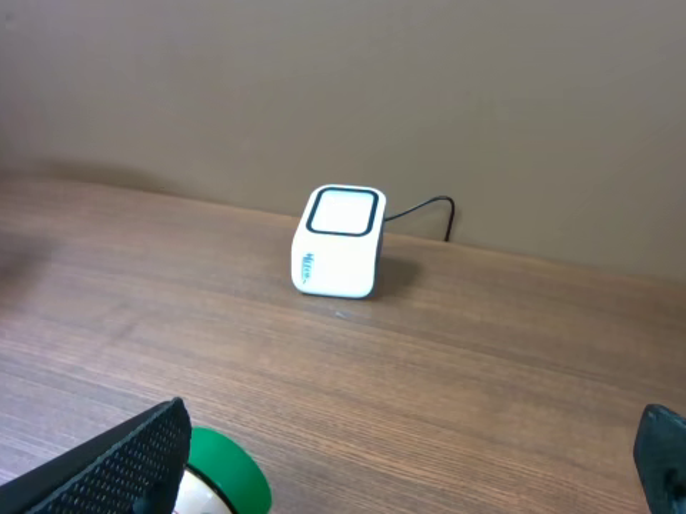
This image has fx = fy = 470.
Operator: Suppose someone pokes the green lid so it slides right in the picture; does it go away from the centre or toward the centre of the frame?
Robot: Toward the centre.
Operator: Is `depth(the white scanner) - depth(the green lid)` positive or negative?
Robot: Positive.
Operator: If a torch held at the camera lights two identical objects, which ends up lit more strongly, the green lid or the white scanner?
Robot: The green lid.
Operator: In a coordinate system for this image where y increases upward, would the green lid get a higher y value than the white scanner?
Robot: No.
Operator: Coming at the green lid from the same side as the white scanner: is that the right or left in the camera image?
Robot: Right.
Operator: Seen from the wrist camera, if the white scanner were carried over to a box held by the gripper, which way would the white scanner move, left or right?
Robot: Right.
